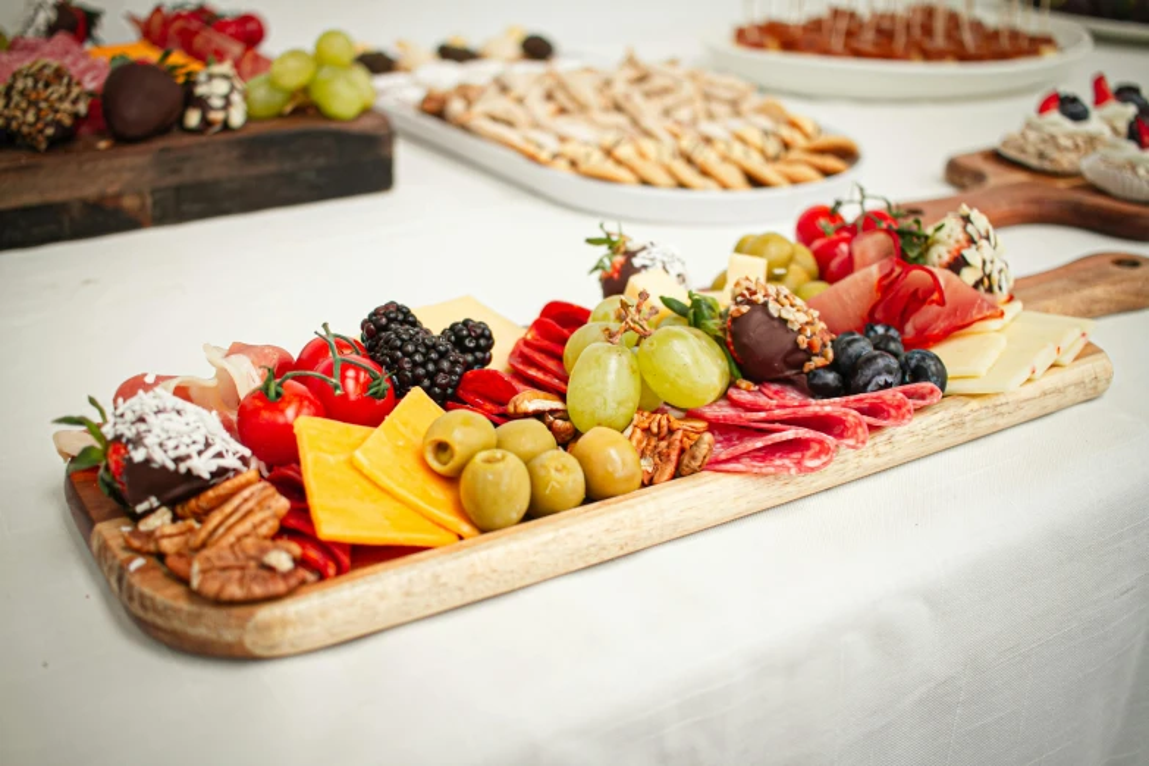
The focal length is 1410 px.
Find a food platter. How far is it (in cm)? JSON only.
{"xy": [534, 539], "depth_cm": 47.6}
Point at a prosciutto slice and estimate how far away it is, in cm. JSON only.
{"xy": [904, 303], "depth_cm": 60.1}
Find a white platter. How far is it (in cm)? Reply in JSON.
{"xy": [600, 191], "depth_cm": 87.2}
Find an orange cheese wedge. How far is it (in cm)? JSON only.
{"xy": [354, 492], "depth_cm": 47.7}
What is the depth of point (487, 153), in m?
0.96
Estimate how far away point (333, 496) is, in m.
0.47
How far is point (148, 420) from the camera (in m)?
0.47
